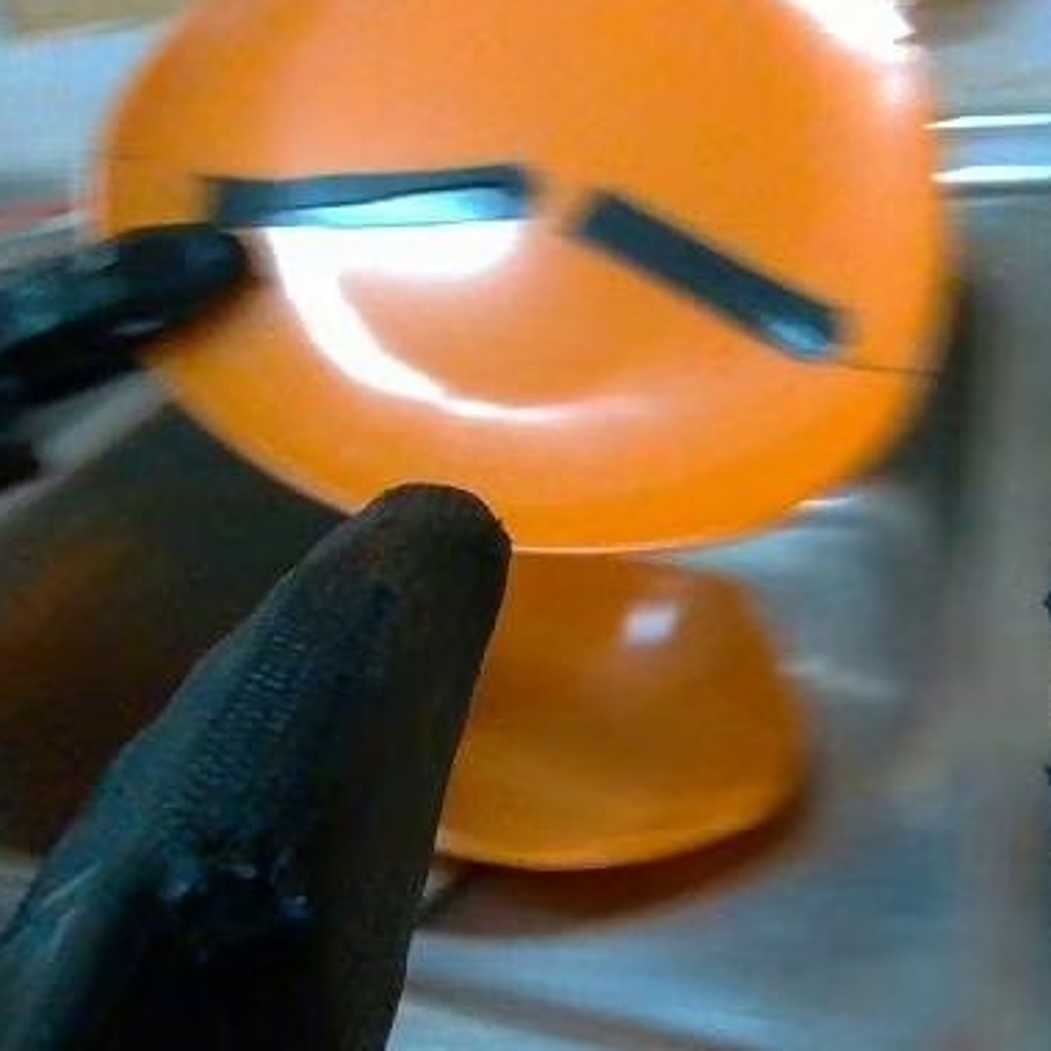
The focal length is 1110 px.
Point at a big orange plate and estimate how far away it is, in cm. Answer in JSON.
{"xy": [598, 15], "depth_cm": 31.3}
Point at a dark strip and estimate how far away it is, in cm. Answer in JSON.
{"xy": [778, 313], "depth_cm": 28.0}
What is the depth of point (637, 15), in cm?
31.0
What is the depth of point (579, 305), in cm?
29.4
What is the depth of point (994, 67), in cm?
52.7
